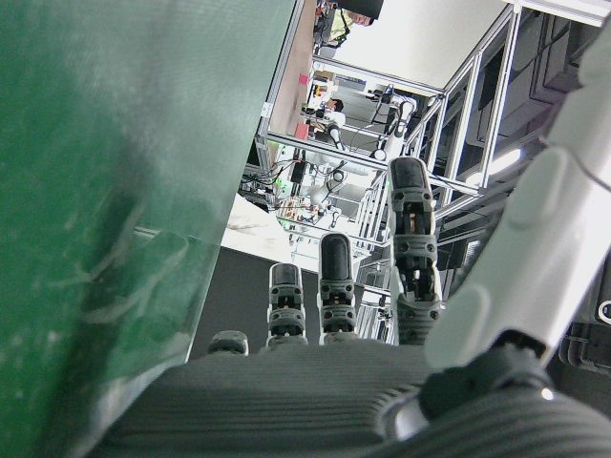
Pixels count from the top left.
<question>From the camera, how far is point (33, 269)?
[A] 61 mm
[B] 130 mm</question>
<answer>A</answer>
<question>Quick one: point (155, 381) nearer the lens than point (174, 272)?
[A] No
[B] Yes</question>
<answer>B</answer>
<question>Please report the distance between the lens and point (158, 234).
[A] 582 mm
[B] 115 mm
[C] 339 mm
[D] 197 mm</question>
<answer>B</answer>
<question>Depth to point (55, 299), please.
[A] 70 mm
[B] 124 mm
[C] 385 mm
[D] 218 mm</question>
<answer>A</answer>
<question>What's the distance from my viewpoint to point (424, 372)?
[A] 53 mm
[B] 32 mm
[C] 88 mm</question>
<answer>C</answer>
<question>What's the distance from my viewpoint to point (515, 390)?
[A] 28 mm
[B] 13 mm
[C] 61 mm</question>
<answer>C</answer>
